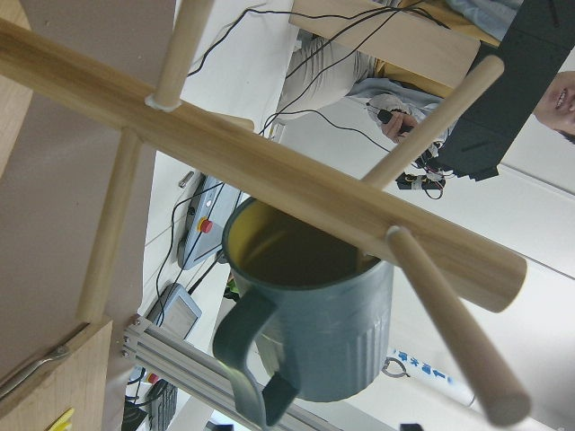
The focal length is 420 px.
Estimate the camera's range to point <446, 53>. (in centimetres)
85.2 cm.
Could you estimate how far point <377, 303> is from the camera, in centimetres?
18.4 cm from the camera.
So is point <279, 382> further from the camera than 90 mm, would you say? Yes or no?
yes
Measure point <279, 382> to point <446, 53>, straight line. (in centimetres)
It comes to 83.3 cm.
